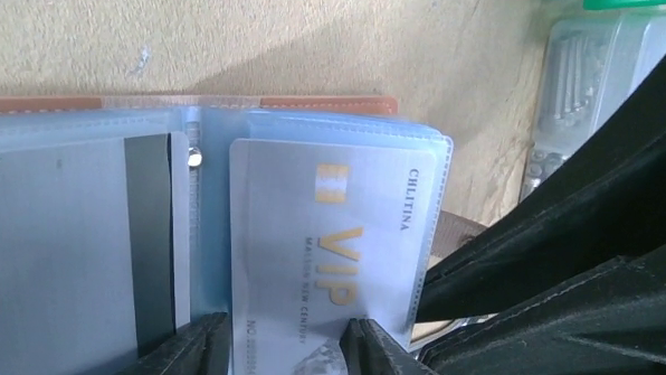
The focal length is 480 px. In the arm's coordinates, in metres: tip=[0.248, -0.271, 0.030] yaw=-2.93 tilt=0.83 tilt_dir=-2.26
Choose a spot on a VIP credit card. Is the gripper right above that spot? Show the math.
VIP credit card: at (331, 203)
Going straight down, the gripper lands at: (288, 324)
Gap right in the picture ≈ 0.004 m
Gap up in the picture ≈ 0.040 m
Picture right, in the arm's axes = (cos(yaw), sin(yaw)) = (cos(-2.93), sin(-2.93)) = (-0.978, -0.210)
Picture up, in the arm's axes = (-sin(yaw), cos(yaw)) = (0.210, -0.978)
Move = gap right × picture right + gap up × picture up = 0.004 × (-0.978, -0.210) + 0.040 × (0.210, -0.978) = (0.004, -0.040) m
Goal = tip + move = (0.248, -0.271) + (0.004, -0.040) = (0.252, -0.311) m
Distance to move = √(0.004² + (-0.040)²) = 0.040 m
Lined up (within 0.02 m)? 0.040 ≥ 0.02, so no
